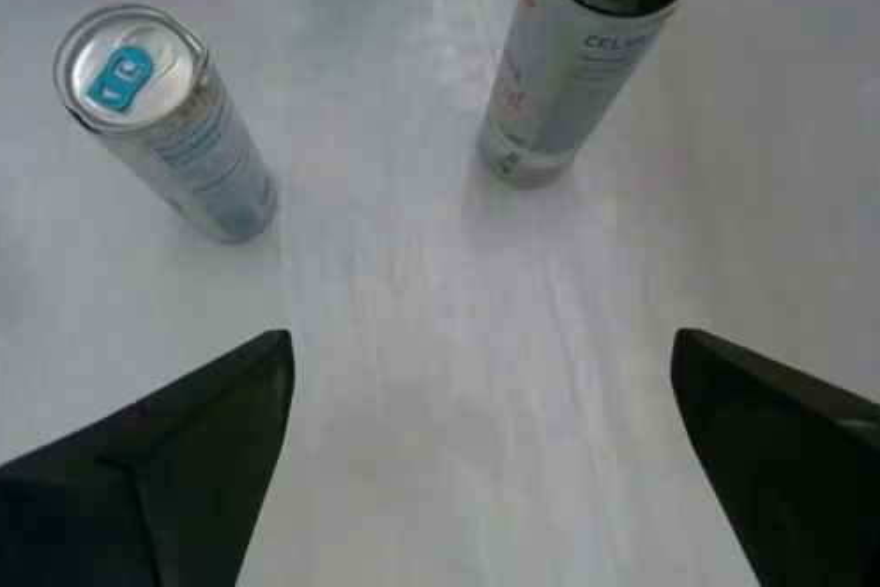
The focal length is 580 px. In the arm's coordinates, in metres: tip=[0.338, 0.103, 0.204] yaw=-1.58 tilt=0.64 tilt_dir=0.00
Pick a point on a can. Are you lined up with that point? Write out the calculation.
Can: at (136, 76)
Going straight down, the gripper lands at: (453, 409)
Offset right in the image: about -0.117 m
Offset up in the image: about 0.109 m
Image right, in the arm's axes = (cos(yaw), sin(yaw)) = (cos(-1.58), sin(-1.58)) = (-0.009, -1.000)
Image up, in the arm's axes = (-sin(yaw), cos(yaw)) = (1.000, -0.009)
Move = offset right * image right + offset up * image up = -0.117 * (-0.009, -1.000) + 0.109 * (1.000, -0.009) = (0.110, 0.116) m
Target = tip + move = (0.338, 0.103) + (0.110, 0.116) = (0.448, 0.219) m
Distance to move = sqrt(0.110^2 + 0.116^2) = 0.160 m
Lined up (within 0.02 m)? 0.160 >= 0.02, so no
